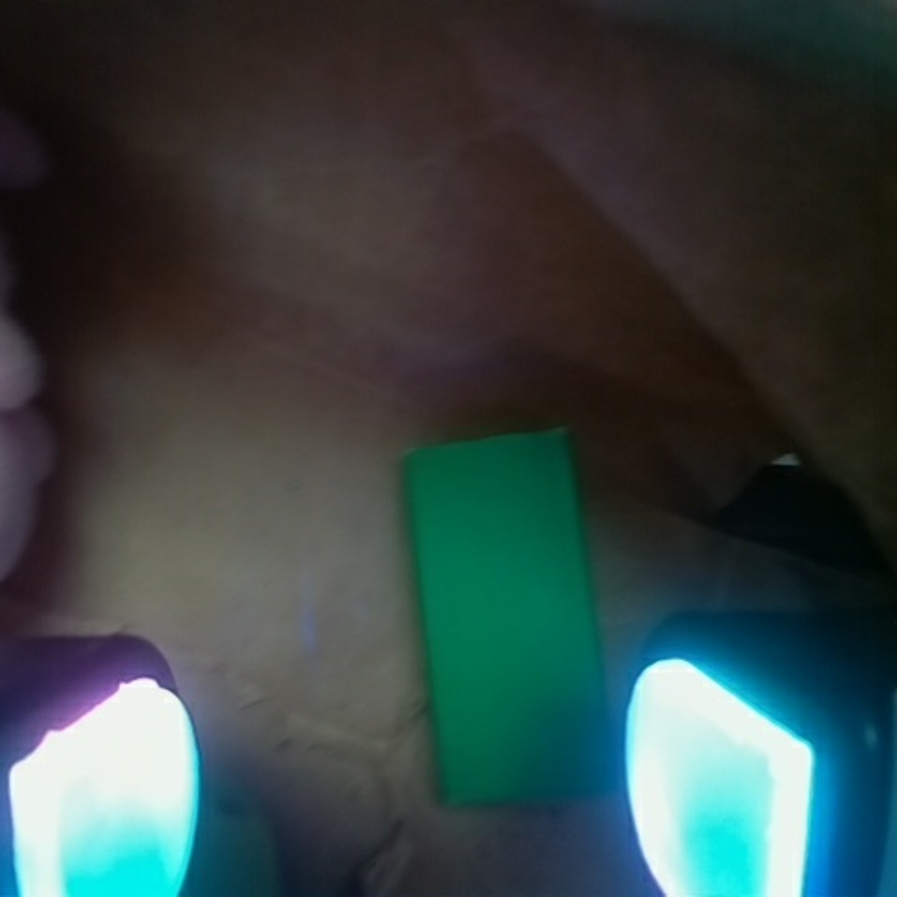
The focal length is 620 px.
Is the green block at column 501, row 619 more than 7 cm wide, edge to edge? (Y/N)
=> N.
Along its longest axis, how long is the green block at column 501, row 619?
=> 6 cm.
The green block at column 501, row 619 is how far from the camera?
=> 10 cm.
